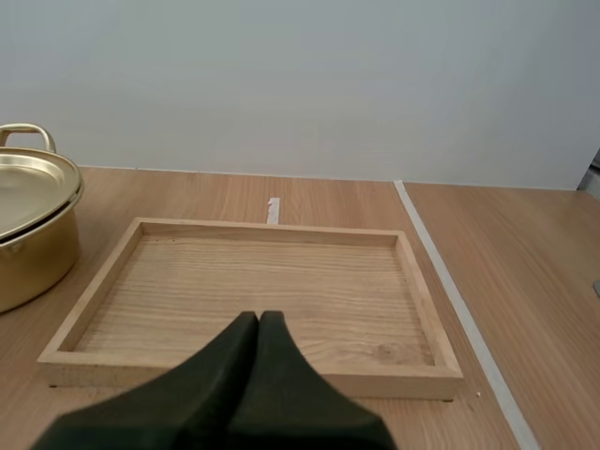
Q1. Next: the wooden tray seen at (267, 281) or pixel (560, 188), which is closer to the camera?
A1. The wooden tray seen at (267, 281)

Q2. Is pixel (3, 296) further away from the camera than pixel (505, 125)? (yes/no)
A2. No

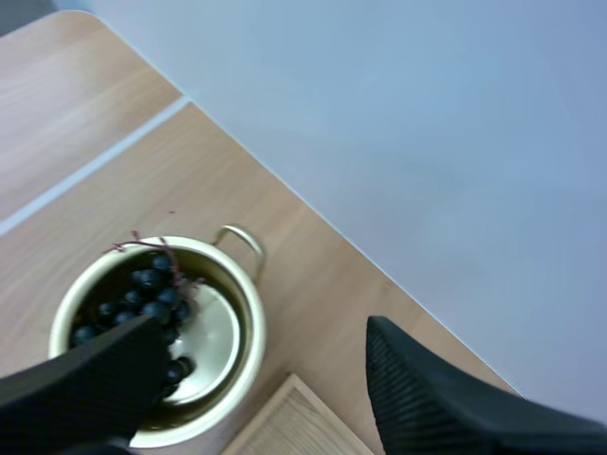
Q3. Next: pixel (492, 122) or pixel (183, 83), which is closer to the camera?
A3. Pixel (492, 122)

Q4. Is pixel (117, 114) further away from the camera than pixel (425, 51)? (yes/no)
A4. Yes

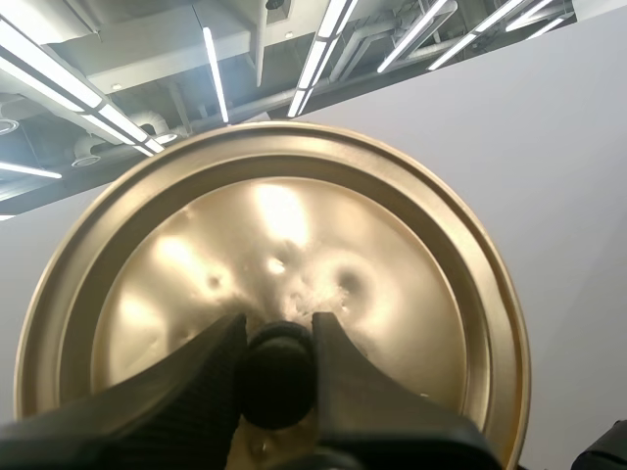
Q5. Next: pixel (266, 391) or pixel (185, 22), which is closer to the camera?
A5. Pixel (266, 391)

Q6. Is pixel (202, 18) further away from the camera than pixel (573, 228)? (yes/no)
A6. Yes

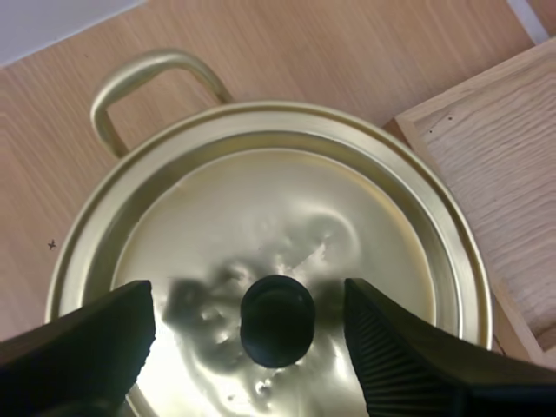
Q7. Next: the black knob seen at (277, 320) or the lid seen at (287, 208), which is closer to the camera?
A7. The black knob

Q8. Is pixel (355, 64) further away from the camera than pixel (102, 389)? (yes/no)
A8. Yes

